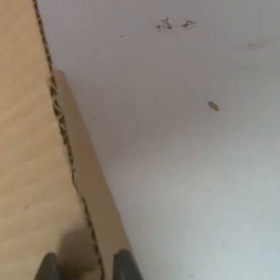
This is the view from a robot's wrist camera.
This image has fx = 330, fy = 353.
<question>How much more distant than the spot at 64,215 is the spot at 238,266?
A: 59.5 cm
B: 15.4 cm
C: 30.2 cm</question>
<answer>B</answer>
<question>How much more distant than the spot at 1,240 is the spot at 270,60?
A: 3.3 cm
B: 13.9 cm
C: 6.8 cm
D: 28.5 cm</question>
<answer>B</answer>
<question>Judge whether the spot at 17,208 lies more than 7.7 cm away from the camera.
A: Yes
B: No</question>
<answer>A</answer>
<question>Can you tell if the spot at 215,217 is more than 40 cm away from the camera?
A: Yes
B: No</question>
<answer>B</answer>
<question>How much is the distance from the spot at 215,217 to the spot at 17,208?
A: 17.8 cm
B: 31.7 cm</question>
<answer>A</answer>
<question>Can you tell how far the spot at 248,14 is from the camera?
A: 49.1 cm
B: 25.6 cm
C: 180.8 cm
D: 94.2 cm</question>
<answer>B</answer>
